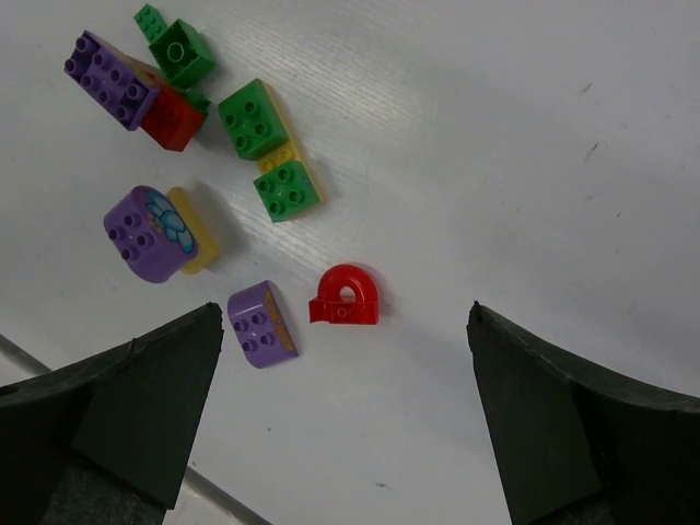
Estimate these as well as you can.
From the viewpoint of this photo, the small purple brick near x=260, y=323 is twelve inches away.
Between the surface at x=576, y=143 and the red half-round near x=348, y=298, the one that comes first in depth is the surface at x=576, y=143.
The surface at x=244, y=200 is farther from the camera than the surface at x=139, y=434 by nine inches.
